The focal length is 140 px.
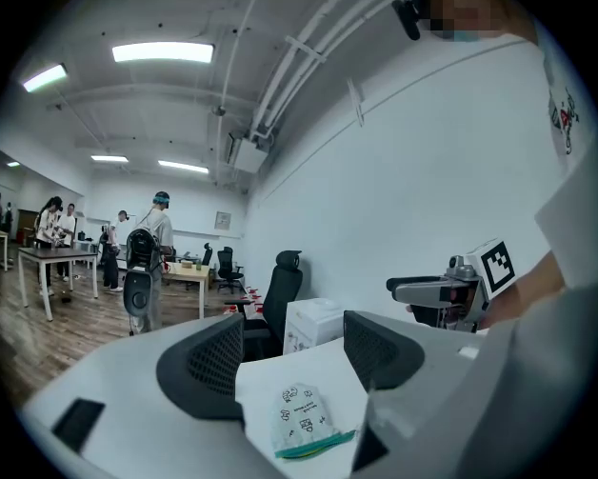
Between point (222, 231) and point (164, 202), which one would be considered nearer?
point (164, 202)

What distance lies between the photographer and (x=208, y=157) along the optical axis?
314.6cm

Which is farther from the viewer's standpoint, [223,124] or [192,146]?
[192,146]

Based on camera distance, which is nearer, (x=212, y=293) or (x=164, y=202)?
(x=164, y=202)

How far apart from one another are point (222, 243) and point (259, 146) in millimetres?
3166

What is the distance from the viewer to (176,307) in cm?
194.5

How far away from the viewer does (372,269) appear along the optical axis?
2.358 ft

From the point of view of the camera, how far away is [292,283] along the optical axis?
105.7 centimetres

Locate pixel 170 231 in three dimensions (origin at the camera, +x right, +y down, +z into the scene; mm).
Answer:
(-1409, -91, 1281)

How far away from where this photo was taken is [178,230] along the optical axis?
354.0 centimetres

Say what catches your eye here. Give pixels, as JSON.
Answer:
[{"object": "pouch", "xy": [299, 415]}]

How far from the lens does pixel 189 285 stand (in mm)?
3242

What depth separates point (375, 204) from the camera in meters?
0.748

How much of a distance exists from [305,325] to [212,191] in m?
4.811

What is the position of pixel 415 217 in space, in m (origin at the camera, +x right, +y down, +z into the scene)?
(0.531, -0.102, 0.554)

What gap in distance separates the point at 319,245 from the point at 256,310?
1010 mm

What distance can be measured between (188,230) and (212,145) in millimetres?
2523

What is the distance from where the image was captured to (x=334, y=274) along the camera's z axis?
956mm
